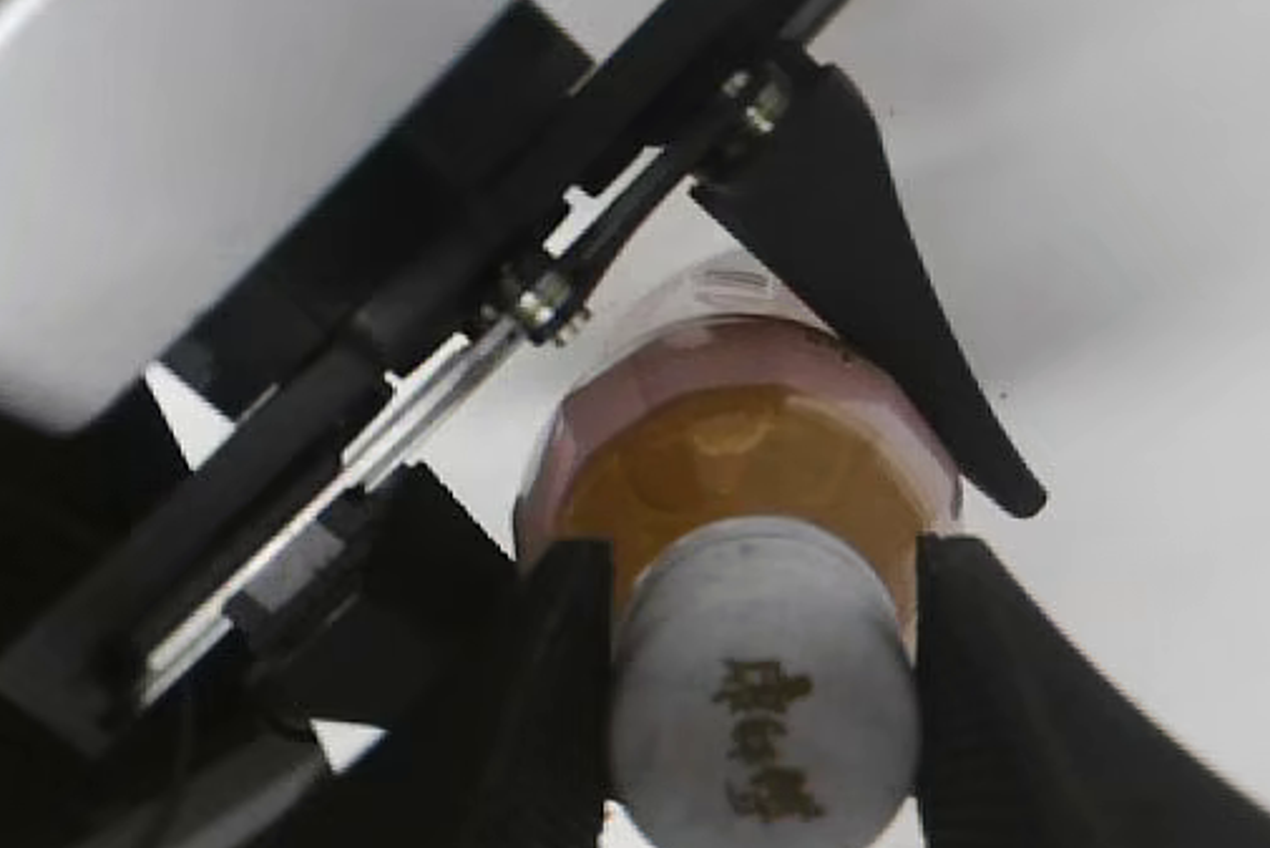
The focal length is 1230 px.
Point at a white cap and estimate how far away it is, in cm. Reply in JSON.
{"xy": [765, 715], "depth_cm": 10.7}
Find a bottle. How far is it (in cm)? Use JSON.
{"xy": [760, 476], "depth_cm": 14.3}
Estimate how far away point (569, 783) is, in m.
0.09
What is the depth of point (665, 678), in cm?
10.7
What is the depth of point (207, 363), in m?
0.14
